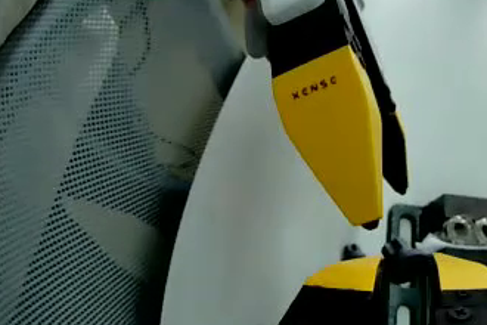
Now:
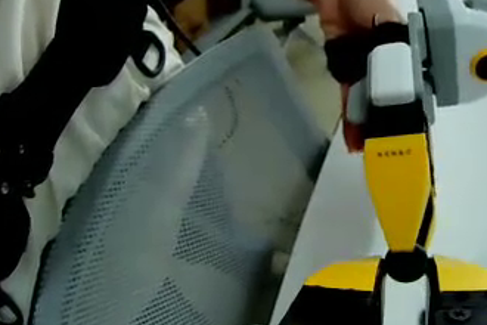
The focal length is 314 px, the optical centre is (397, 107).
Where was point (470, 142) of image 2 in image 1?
[402, 61]
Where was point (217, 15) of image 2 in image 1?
out of view
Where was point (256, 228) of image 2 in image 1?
[160, 151]
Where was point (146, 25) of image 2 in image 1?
out of view
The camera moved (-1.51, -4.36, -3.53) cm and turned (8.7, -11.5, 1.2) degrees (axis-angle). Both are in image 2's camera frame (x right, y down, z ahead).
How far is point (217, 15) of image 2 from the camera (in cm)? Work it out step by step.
Match in image 1: out of view, so can't triangulate
Estimated depth ~ 141.8 cm
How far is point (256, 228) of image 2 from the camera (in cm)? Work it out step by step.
Match in image 1: (160, 151)
Lens distortion: too large to triangulate
Estimated depth ~ 26.7 cm
